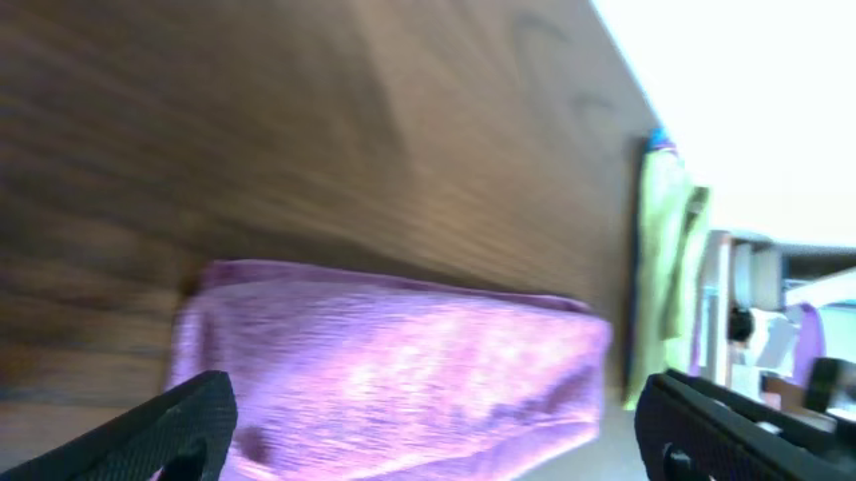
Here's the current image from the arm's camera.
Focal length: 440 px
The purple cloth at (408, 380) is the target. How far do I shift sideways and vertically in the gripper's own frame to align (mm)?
Move the gripper 9 millimeters left and 63 millimeters down.
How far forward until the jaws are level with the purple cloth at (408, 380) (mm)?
Roughly 70 millimeters ahead of the tips.
